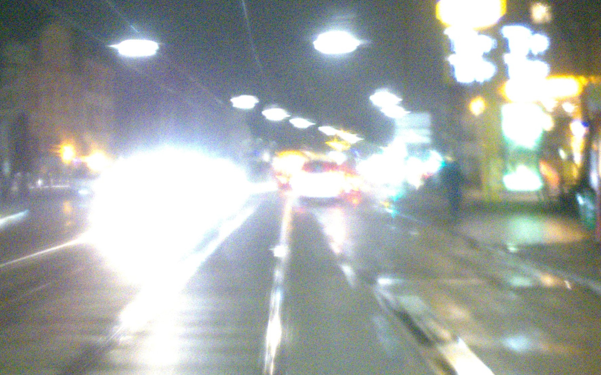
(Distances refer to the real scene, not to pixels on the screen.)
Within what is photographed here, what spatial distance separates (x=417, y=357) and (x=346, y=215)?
40215 millimetres

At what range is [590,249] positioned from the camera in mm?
21292

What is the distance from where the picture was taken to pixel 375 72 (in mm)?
61171

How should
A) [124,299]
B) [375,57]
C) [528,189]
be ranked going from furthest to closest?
[375,57] > [528,189] > [124,299]

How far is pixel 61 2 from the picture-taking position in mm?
38692

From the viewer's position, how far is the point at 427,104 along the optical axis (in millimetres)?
60757

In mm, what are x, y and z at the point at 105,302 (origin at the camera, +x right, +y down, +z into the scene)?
(-2298, 1358, 13758)

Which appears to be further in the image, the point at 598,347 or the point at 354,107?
the point at 354,107

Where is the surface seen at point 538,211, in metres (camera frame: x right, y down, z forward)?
(7.23, 0.72, 35.34)

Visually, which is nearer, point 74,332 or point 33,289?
point 74,332

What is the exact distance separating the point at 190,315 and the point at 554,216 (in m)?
24.2

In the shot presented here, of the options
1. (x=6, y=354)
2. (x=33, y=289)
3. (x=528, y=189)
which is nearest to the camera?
(x=6, y=354)

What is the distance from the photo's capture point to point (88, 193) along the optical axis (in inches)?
2672

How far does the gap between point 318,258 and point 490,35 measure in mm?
25573

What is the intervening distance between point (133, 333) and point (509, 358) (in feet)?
11.7

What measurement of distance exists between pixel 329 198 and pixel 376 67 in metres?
13.2

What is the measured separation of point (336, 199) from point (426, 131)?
12.5 m

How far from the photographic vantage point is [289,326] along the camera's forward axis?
11.4m

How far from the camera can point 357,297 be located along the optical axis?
14.1 metres

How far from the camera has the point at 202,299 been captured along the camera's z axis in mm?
13822

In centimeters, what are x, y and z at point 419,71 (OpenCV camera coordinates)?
(622, -601, 6081)

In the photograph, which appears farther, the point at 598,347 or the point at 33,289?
the point at 33,289

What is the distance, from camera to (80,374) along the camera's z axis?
8791 millimetres
